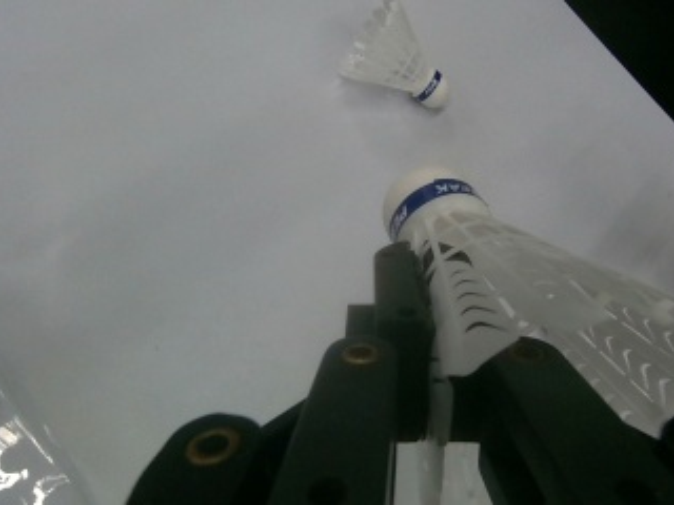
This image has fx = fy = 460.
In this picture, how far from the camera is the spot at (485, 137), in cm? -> 36 cm
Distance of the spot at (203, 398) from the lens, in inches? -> 10 in
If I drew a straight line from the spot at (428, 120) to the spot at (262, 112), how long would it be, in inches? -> 5 in
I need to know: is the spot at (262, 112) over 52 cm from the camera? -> No
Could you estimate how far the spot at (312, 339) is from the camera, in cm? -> 27 cm
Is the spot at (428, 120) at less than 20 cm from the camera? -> No
